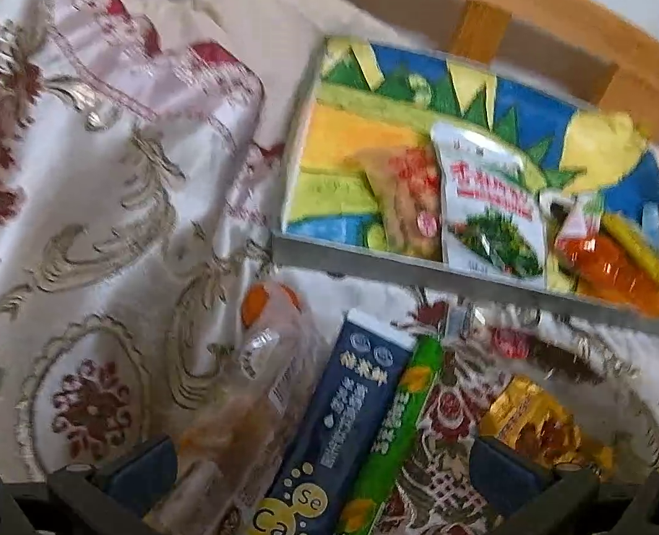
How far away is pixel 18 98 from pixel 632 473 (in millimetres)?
460

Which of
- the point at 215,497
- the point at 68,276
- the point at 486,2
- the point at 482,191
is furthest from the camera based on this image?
the point at 486,2

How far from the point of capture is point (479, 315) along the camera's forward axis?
0.969ft

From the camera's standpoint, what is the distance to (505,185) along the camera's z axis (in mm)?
343

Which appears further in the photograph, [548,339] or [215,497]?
[548,339]

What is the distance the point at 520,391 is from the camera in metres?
0.258

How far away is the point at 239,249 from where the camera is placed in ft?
0.976

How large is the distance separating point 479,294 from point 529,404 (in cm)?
8.1

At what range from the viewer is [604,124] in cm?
41.7

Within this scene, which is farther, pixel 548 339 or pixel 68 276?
pixel 548 339

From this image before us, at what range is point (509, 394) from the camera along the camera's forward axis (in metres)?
0.256

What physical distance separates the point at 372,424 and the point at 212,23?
0.332m

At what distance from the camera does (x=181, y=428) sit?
20.2 centimetres

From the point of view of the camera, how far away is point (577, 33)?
395mm

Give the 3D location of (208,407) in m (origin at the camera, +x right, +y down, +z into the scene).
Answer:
(-0.051, 0.059, 0.183)

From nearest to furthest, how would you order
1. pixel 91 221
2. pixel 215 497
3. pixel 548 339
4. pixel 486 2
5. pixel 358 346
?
pixel 215 497
pixel 91 221
pixel 358 346
pixel 548 339
pixel 486 2

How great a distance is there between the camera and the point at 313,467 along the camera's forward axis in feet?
0.651

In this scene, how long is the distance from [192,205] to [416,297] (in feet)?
0.498

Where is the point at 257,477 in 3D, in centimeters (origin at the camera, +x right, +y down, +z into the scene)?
(-3.0, 8.6, 17.5)

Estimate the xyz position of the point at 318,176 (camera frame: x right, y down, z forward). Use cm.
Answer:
(-0.8, -6.9, 34.3)

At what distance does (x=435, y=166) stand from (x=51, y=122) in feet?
0.908

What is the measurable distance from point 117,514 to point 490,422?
0.225 m

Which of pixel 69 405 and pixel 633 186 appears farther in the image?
pixel 633 186
